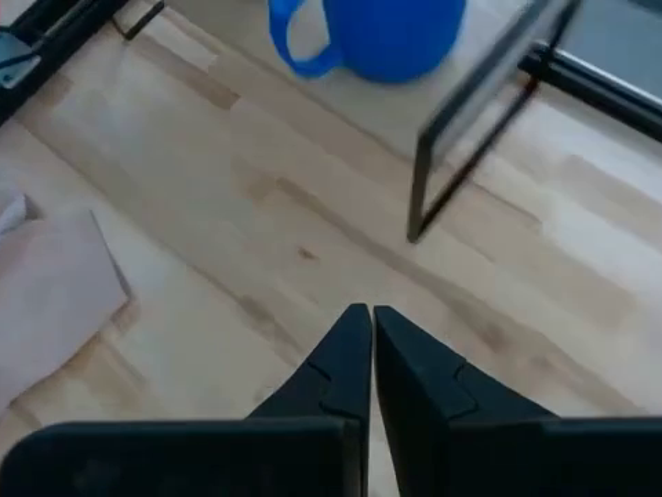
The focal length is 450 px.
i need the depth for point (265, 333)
Roughly 39.5 centimeters

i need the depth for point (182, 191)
Roughly 44.6 centimeters

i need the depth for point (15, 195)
Roughly 45.5 centimeters

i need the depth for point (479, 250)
Roughly 39.5 centimeters

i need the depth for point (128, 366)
Roughly 40.0 centimeters

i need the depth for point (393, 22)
Roughly 23.3 centimeters

